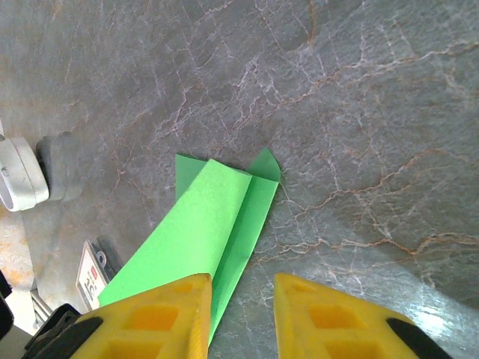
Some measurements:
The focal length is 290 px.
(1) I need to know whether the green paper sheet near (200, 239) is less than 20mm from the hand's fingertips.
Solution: No
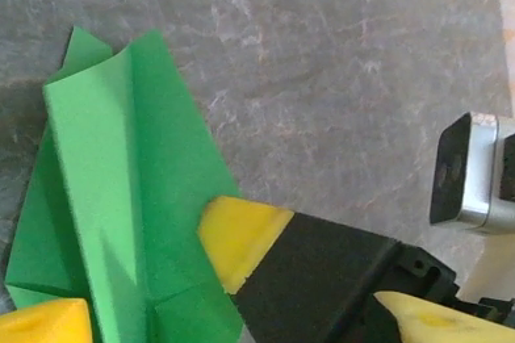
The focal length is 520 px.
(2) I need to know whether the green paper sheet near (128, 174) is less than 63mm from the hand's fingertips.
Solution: No
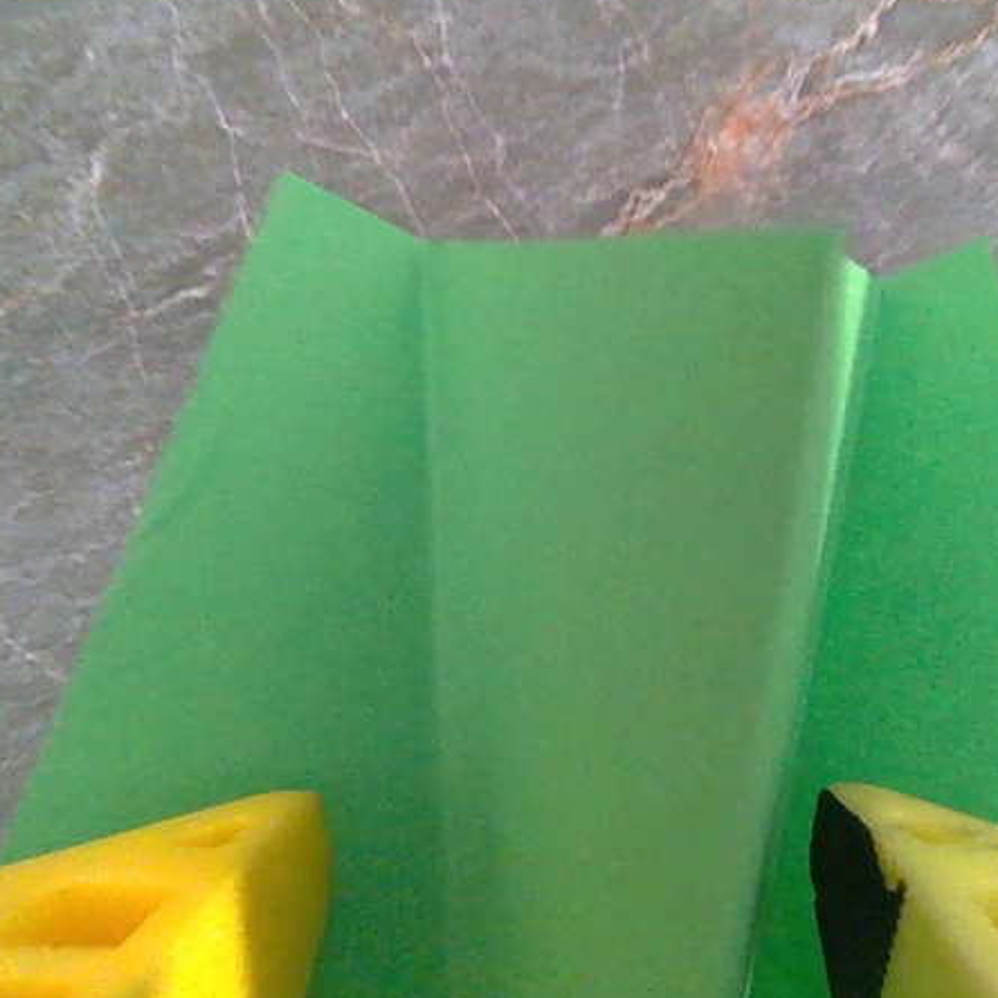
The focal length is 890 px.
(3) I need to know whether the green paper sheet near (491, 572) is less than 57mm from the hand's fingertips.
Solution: Yes
